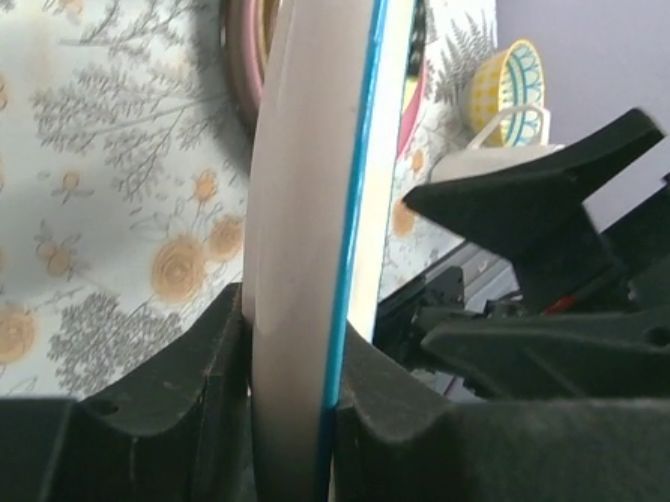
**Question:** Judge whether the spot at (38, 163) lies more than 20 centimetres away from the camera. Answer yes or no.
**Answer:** Yes

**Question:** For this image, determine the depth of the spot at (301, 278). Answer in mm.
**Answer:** 88 millimetres

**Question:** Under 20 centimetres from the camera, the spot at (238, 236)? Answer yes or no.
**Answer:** No

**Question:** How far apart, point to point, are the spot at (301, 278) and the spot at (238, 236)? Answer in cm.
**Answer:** 30.5 centimetres

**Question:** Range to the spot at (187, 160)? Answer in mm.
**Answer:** 346 millimetres

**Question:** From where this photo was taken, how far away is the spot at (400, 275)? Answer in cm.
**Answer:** 56.3 centimetres

